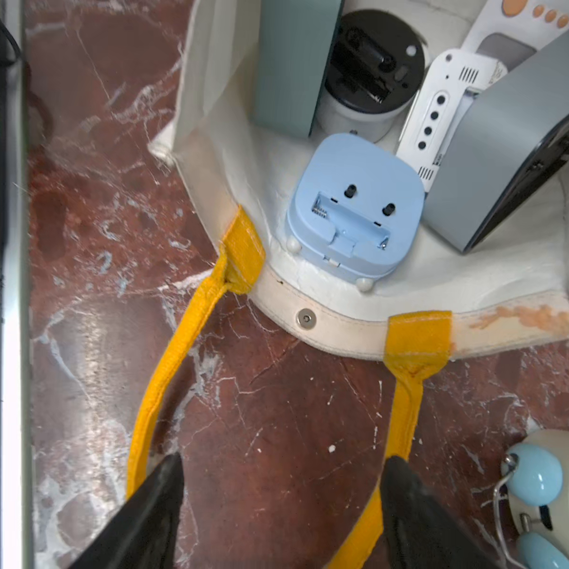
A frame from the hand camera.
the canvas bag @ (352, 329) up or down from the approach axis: down
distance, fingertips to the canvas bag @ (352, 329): 147 millimetres
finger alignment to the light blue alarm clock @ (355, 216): 51 millimetres right / 29 millimetres up
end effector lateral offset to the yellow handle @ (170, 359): 63 millimetres left
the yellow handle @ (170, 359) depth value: 182 millimetres
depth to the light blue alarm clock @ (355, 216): 222 millimetres
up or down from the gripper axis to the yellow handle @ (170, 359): down
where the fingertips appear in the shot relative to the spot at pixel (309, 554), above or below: above
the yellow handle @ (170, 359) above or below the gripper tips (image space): above
